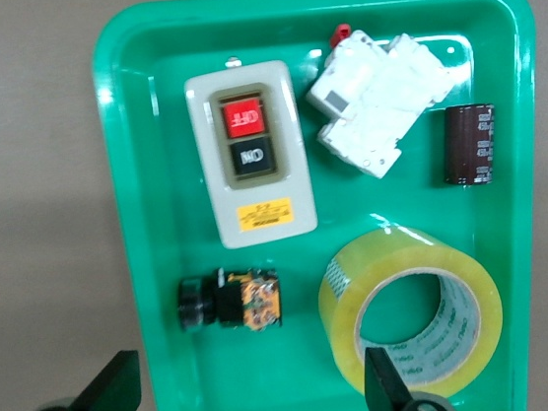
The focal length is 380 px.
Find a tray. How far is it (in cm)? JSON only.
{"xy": [230, 385], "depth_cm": 28.8}
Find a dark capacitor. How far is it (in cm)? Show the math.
Position in the image: (470, 121)
Edges: (467, 185), (470, 105)
Apparent span = sqrt((470 - 467)^2 + (185 - 105)^2) = 80 px
Actual span: about 5.0 cm
Distance from the camera = focal length * actual span / apparent span = 380 * 5.0 / 80 = 23.8 cm
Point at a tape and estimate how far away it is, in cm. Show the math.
Position in the image: (448, 353)
Edges: (320, 306), (501, 315)
Apparent span = sqrt((501 - 320)^2 + (315 - 306)^2) = 181 px
Actual span: about 11.4 cm
Distance from the camera = focal length * actual span / apparent span = 380 * 11.4 / 181 = 23.9 cm
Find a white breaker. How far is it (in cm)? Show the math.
Position in the image: (375, 90)
Edges: (330, 149), (414, 41)
Apparent span = sqrt((414 - 330)^2 + (149 - 41)^2) = 137 px
Actual span: about 7.8 cm
Distance from the camera = focal length * actual span / apparent span = 380 * 7.8 / 137 = 21.6 cm
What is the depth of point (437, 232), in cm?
27.7
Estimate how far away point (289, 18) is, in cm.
22.1
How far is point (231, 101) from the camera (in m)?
0.20
